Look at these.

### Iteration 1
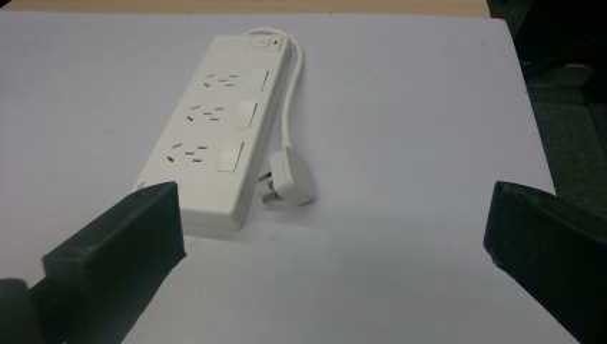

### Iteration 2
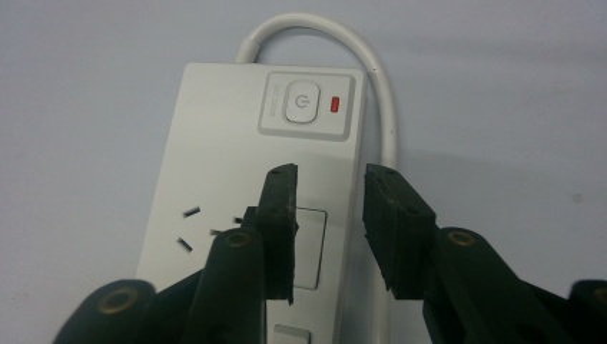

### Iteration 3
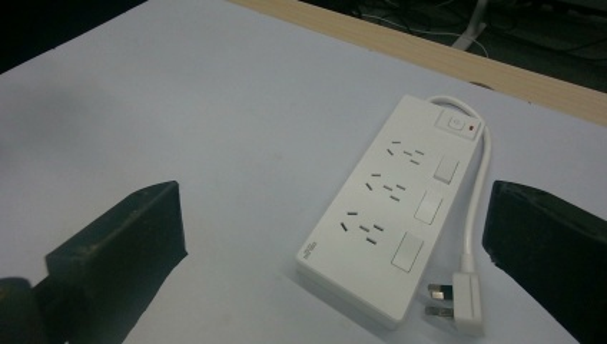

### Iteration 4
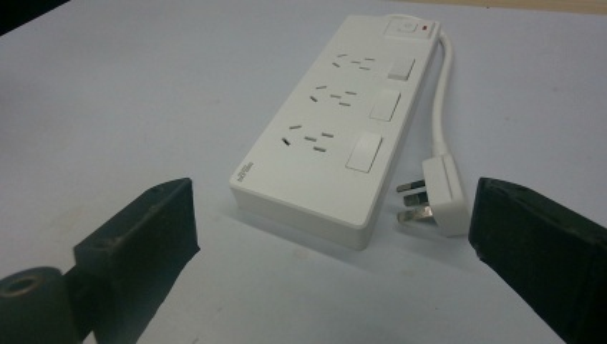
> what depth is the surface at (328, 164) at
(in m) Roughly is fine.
approximately 0.18m
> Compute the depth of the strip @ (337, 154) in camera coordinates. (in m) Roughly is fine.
approximately 0.19m
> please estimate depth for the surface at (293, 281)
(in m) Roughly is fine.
approximately 0.17m
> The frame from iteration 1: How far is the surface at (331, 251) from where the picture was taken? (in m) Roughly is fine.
approximately 0.22m
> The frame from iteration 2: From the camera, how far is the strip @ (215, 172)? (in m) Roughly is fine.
approximately 0.13m
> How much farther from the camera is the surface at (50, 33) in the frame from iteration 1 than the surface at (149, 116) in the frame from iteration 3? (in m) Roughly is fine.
0.07m
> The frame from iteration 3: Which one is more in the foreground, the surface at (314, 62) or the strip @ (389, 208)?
the strip @ (389, 208)
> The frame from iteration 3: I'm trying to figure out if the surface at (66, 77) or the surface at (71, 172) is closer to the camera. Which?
the surface at (71, 172)
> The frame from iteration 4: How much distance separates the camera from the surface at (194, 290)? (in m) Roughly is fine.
approximately 0.17m
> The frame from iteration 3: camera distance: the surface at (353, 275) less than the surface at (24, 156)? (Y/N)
Y
